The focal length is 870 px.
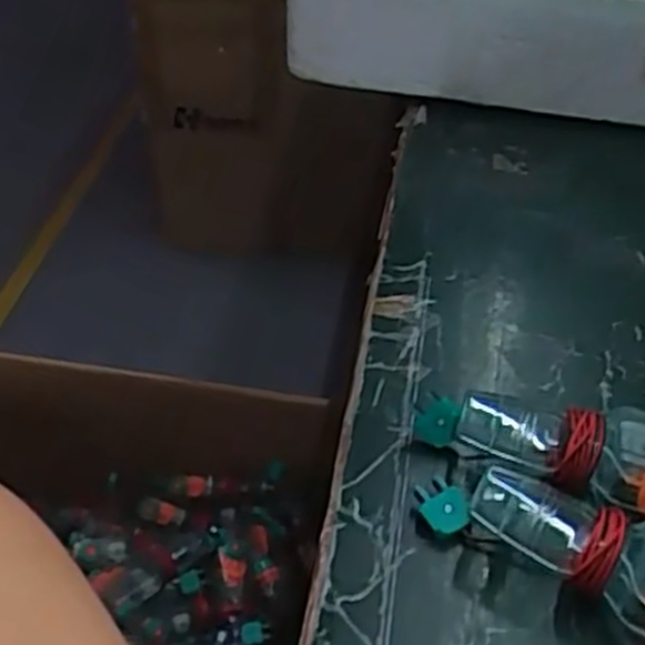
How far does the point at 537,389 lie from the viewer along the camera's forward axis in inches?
18.15

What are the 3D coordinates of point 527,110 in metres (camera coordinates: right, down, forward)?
(0.160, -0.165, 0.666)

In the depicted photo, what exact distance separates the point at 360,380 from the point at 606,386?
0.430 ft

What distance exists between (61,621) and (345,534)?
0.478 feet

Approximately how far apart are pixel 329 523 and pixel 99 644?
0.14 metres

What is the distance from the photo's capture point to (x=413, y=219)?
56.5cm

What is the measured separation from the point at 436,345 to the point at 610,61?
29.3 centimetres

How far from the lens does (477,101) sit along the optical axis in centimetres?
67.3

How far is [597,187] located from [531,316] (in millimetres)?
154

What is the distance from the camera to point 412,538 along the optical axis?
1.288ft

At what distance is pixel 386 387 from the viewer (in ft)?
1.50

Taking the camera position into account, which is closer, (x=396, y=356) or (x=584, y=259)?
(x=396, y=356)

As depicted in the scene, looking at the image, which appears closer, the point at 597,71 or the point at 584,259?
the point at 584,259

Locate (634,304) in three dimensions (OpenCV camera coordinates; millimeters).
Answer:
(181, -10, 502)

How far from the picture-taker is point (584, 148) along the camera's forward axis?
64.0 centimetres

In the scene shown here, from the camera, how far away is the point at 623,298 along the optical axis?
504mm

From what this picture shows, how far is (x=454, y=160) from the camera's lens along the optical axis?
61.0cm

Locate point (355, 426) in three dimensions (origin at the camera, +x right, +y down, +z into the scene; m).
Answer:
(0.017, 0.052, 0.442)

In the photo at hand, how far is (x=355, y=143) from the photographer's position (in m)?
1.49

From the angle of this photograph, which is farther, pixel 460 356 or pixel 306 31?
pixel 306 31

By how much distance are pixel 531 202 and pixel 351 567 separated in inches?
11.57

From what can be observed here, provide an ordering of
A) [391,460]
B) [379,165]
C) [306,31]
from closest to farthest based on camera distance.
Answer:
1. [391,460]
2. [306,31]
3. [379,165]

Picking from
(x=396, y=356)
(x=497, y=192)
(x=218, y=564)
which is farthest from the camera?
(x=218, y=564)
